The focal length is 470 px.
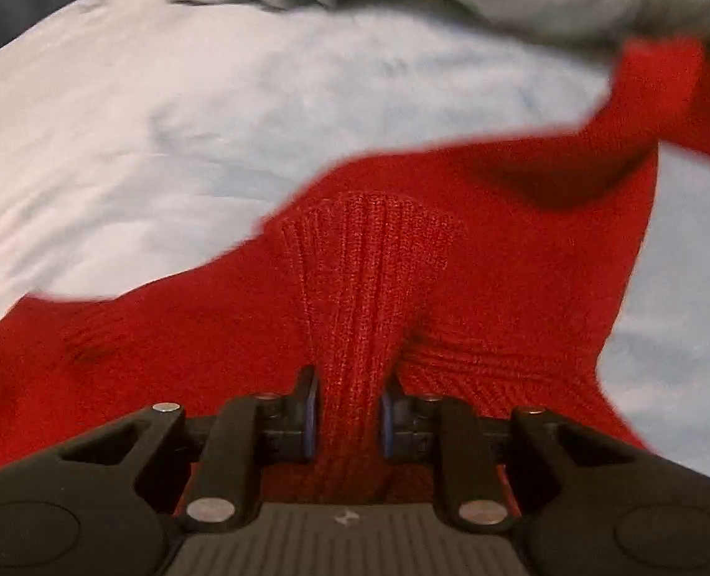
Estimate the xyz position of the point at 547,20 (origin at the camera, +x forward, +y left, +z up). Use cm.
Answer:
(31.2, -15.9, 21.5)

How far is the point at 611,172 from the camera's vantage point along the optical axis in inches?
9.44

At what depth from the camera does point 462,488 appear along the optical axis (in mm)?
68

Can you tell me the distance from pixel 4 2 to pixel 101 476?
3.299 feet

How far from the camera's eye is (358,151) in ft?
1.146

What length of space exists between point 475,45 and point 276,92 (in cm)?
20.0

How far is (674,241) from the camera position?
253mm

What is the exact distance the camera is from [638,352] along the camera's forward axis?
0.222 meters

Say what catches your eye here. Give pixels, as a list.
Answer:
- red knit (426,253)

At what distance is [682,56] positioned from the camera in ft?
0.758

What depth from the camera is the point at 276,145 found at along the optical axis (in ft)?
1.222

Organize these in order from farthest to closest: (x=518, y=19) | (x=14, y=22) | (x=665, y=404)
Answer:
(x=14, y=22)
(x=518, y=19)
(x=665, y=404)

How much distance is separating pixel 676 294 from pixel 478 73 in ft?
0.858

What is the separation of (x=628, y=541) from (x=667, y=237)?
27.3 cm

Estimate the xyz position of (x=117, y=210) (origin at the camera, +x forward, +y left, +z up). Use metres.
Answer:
(0.366, 0.206, 0.065)

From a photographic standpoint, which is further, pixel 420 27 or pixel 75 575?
pixel 420 27

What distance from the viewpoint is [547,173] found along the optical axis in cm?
24.9

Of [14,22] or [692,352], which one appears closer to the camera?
[692,352]
